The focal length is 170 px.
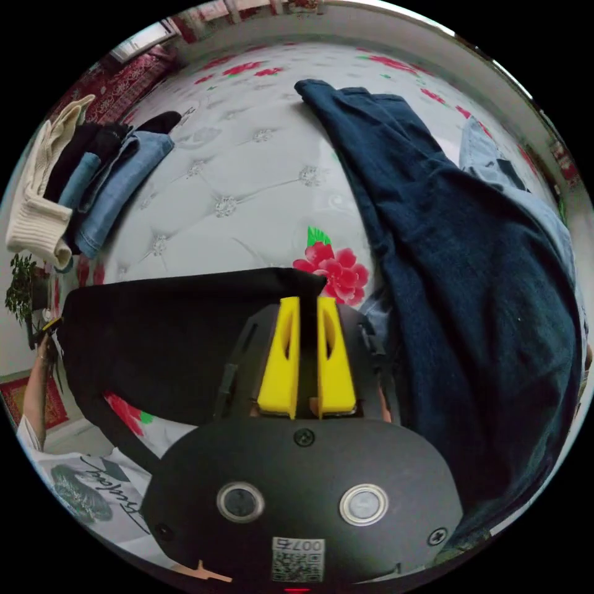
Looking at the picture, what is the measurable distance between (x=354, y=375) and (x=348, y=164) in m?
0.22

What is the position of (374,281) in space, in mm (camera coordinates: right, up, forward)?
(74, 23, 162)

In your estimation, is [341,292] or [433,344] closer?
[433,344]

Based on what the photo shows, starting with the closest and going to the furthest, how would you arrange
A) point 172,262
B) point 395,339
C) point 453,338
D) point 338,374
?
point 338,374 → point 453,338 → point 395,339 → point 172,262

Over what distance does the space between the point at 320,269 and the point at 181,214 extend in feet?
0.65

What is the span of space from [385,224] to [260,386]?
0.575 feet

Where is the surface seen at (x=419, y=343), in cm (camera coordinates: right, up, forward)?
(8.8, -2.9, 10.8)

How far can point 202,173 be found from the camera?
0.596ft

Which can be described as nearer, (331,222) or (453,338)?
(453,338)

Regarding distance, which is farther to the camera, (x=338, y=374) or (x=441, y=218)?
(x=441, y=218)

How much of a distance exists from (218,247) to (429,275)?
20.9 cm

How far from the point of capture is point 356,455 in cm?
3.8

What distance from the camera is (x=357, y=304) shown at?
0.540ft

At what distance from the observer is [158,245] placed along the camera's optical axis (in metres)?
0.19

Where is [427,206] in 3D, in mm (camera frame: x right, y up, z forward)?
(123, 94, 124)

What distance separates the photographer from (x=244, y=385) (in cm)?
6.4

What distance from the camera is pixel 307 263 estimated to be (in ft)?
0.56

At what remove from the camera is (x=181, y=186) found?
0.18 metres

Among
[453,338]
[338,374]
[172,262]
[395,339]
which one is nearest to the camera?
[338,374]

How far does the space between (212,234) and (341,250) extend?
14.6 cm

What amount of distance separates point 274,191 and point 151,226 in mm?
194

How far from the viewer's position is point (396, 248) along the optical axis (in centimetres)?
14.3

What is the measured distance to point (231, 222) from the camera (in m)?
0.18
